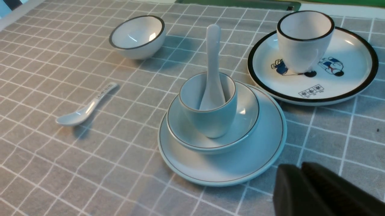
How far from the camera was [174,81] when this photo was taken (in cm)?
49.7

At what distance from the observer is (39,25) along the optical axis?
2.455 ft

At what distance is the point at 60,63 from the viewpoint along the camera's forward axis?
0.608m

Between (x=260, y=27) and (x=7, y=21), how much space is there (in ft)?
2.477

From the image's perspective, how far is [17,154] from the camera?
456mm

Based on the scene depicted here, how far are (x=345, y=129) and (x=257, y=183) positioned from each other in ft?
0.474

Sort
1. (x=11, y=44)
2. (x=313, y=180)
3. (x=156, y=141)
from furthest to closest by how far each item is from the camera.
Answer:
(x=11, y=44) → (x=156, y=141) → (x=313, y=180)

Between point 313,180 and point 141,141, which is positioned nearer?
point 313,180

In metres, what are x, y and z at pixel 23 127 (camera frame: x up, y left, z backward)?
(-0.025, 0.315, -0.497)

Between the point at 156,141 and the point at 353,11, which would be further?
the point at 353,11

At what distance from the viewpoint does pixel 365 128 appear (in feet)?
1.200

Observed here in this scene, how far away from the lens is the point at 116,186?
38.0cm

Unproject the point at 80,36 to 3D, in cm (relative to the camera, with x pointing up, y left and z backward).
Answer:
(18.7, 28.5, -66.6)

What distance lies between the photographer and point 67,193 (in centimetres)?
38.8

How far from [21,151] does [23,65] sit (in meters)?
0.268

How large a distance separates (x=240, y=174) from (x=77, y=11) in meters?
0.675

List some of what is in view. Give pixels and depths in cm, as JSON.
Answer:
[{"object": "cup", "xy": [210, 119], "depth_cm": 32.9}]

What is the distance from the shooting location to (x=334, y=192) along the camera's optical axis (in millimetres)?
92
